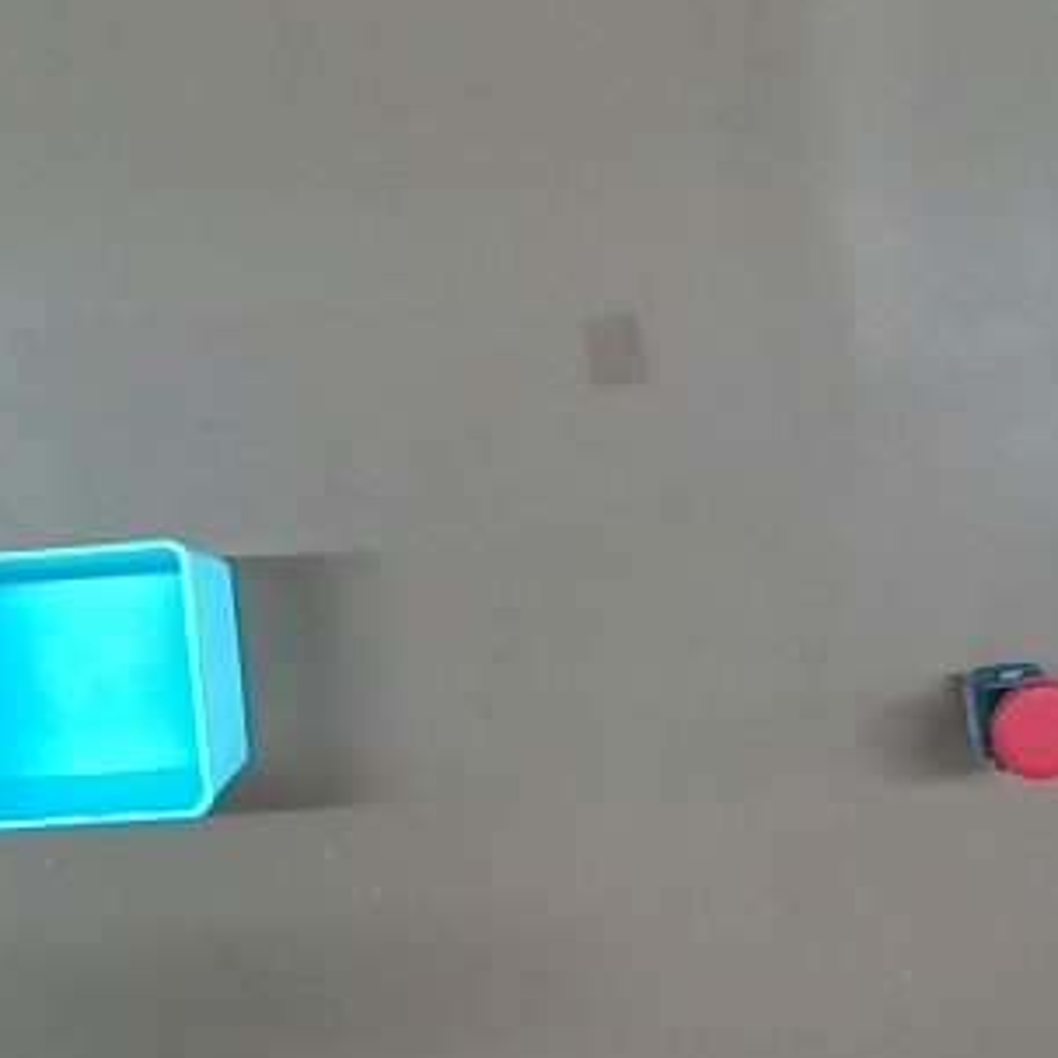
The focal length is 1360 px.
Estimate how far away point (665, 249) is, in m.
0.570
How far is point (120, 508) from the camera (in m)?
0.586
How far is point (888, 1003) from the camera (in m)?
0.599
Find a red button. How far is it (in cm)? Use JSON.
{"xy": [1038, 724], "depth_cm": 51.0}
